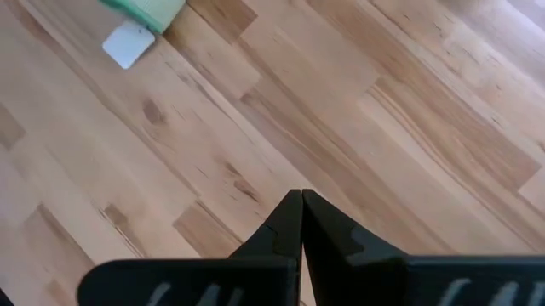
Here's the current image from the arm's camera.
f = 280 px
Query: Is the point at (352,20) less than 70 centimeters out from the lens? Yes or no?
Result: yes
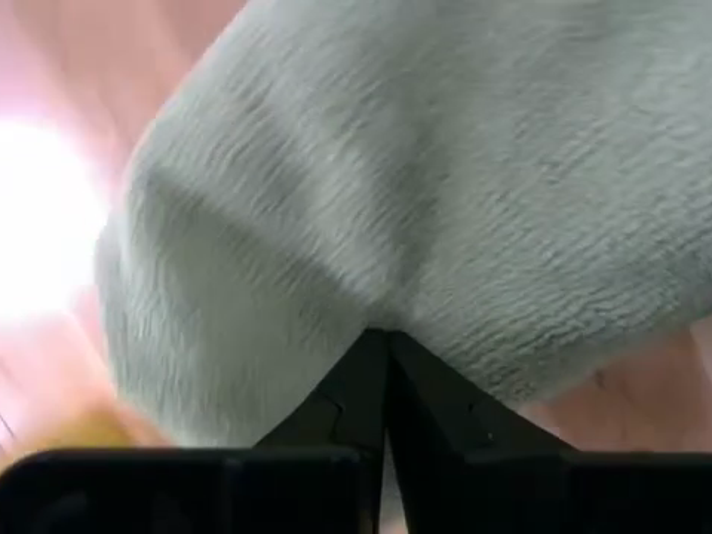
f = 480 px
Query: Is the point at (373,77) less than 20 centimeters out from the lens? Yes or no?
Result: yes
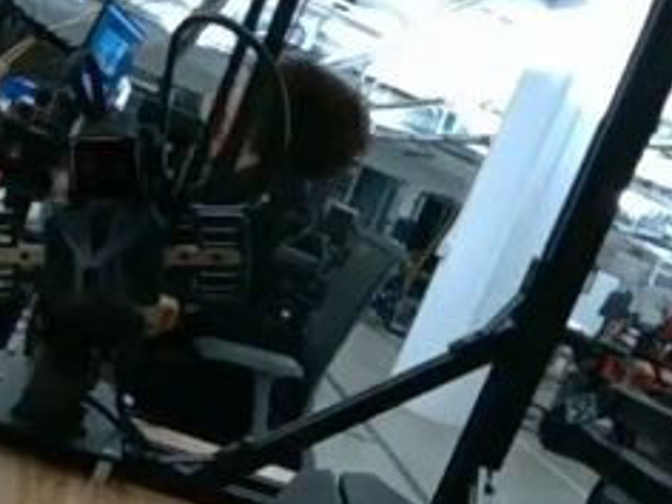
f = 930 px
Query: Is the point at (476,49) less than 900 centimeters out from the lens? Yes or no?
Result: yes
